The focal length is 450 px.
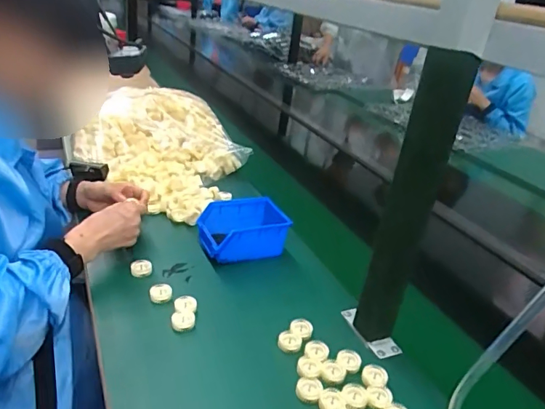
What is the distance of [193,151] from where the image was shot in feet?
3.585

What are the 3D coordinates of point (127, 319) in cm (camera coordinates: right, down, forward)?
(-21.1, 16.8, 66.0)

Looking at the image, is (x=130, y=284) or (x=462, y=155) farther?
(x=462, y=155)

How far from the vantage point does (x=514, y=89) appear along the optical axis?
6.508 ft

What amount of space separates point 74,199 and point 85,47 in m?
0.279

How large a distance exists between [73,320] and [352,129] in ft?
7.785

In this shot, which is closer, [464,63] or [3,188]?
[464,63]

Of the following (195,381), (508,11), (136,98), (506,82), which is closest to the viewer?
(508,11)

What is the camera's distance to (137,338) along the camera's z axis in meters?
0.633

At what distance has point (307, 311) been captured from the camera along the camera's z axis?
2.265 feet

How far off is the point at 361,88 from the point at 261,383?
2.146m

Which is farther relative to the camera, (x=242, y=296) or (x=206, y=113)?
(x=206, y=113)

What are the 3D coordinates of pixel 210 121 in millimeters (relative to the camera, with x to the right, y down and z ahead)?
(-167, -222, 1220)

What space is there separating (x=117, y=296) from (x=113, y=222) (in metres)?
0.115

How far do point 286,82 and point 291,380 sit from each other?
2.349 metres

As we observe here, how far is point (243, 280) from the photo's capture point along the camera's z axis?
75.2cm

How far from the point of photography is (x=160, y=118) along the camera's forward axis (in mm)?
1133

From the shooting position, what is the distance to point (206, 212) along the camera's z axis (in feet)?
2.732

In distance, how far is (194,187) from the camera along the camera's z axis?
3.084ft

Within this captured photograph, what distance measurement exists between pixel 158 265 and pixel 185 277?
5.2 cm

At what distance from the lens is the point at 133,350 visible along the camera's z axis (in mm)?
623

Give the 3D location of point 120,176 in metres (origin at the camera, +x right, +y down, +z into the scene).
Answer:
(-0.328, -0.061, 0.982)

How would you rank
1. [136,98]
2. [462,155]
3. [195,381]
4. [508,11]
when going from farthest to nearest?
1. [462,155]
2. [136,98]
3. [195,381]
4. [508,11]
